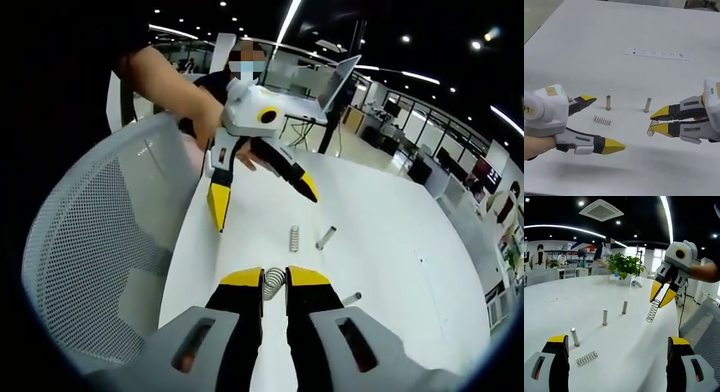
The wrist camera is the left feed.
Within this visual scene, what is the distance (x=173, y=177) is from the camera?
0.974ft

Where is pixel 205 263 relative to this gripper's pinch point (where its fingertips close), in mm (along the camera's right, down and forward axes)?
(-99, 43, 107)

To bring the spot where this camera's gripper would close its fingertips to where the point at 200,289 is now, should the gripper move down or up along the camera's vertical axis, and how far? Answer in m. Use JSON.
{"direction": "down", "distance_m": 0.071}

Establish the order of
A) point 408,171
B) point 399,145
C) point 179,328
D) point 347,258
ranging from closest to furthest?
point 179,328, point 347,258, point 408,171, point 399,145

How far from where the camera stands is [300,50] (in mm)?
4300

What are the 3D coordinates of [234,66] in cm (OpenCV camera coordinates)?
(-17.0, -63.3, 68.5)

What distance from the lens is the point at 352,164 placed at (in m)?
0.657

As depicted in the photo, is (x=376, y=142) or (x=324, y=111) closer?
(x=324, y=111)

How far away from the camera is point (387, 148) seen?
437.2 cm

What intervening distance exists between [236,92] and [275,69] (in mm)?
5975

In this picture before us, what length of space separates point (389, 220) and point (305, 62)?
600.6cm

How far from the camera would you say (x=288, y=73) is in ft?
15.354

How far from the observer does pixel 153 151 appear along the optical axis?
24.4 cm

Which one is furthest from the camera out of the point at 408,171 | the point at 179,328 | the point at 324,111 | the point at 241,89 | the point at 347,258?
the point at 408,171

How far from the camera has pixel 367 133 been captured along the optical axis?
448.1 cm

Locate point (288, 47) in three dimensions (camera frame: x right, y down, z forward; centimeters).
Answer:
(66.4, -488.7, 426.7)

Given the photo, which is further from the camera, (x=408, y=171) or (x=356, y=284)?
(x=408, y=171)

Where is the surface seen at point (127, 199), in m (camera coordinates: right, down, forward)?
(-0.196, 0.009, 0.184)

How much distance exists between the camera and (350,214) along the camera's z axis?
15.83 inches

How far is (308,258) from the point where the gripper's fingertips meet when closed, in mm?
176

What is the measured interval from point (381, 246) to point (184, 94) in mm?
504

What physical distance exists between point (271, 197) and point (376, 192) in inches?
15.66

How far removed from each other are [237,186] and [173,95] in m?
0.236

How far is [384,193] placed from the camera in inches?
21.42

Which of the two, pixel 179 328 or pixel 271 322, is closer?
pixel 179 328

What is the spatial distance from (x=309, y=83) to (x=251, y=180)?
573.9 cm

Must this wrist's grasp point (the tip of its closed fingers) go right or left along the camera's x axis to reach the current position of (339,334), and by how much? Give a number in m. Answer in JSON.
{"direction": "right", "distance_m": 0.021}
